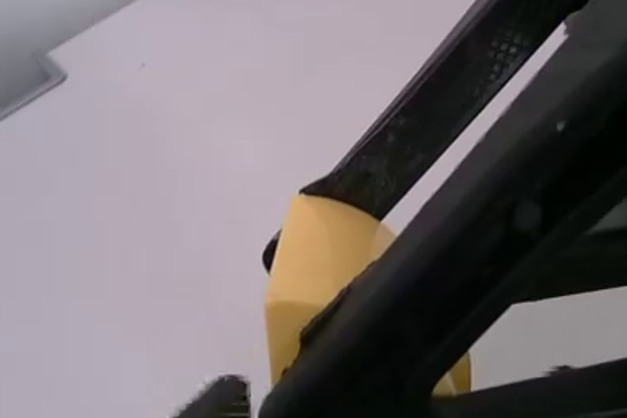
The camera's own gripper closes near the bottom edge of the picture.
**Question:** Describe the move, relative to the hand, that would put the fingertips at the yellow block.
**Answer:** 0.01 metres left / 0.03 metres up / 0.00 metres forward

